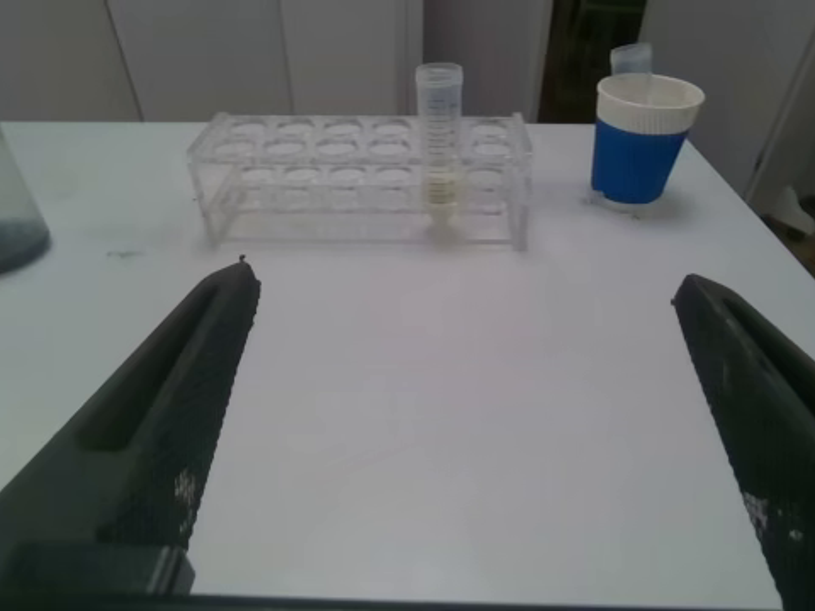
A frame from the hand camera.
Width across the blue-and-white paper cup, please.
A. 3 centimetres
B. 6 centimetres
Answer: B
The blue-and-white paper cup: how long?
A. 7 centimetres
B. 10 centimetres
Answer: B
